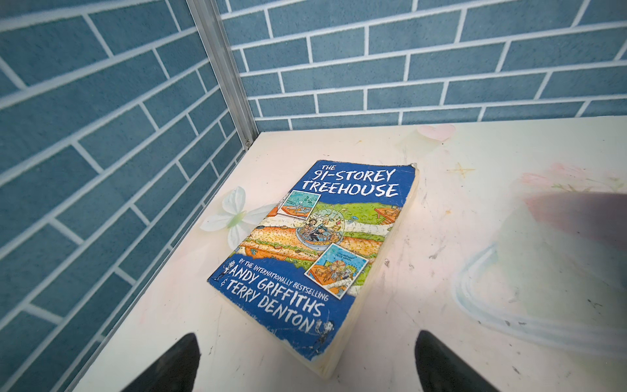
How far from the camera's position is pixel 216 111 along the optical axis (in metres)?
0.415

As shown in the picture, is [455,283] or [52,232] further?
[52,232]

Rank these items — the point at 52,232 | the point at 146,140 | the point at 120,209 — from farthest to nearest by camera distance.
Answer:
1. the point at 146,140
2. the point at 120,209
3. the point at 52,232

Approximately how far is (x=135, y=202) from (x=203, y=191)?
121mm

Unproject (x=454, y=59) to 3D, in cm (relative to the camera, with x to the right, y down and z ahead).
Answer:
(22.0, -20.6, 32.9)

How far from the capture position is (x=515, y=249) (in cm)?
19.7

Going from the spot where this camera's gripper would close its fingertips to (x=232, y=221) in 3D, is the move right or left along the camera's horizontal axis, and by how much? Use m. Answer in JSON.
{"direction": "left", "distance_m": 0.100}

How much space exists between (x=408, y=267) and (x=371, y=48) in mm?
323

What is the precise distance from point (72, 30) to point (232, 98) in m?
0.235

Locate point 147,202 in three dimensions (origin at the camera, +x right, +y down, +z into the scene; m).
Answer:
(-0.220, -0.007, 0.301)

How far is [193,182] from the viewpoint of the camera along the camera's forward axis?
1.229 ft

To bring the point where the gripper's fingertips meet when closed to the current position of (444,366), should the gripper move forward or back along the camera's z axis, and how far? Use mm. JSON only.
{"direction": "back", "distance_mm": 25}

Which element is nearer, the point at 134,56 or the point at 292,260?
the point at 292,260

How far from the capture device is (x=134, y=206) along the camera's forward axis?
0.937 ft

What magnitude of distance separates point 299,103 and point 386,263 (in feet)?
1.144

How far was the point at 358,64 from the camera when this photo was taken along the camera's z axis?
36.8cm

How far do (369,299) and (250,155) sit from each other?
1.011 feet

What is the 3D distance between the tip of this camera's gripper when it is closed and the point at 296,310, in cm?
7.2

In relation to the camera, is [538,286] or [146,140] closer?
[538,286]

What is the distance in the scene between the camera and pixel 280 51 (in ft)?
1.271

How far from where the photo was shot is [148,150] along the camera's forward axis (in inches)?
11.75

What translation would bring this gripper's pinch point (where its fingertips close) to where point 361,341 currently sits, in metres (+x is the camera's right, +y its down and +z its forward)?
(0.042, 0.048, 0.077)

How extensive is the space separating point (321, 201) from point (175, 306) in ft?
0.595

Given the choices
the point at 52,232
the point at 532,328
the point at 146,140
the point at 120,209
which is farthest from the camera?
the point at 146,140

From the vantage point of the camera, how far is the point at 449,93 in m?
0.358

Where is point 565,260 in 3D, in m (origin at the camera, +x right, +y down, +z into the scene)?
(0.217, 0.042, 0.184)

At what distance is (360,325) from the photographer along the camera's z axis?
0.590 feet
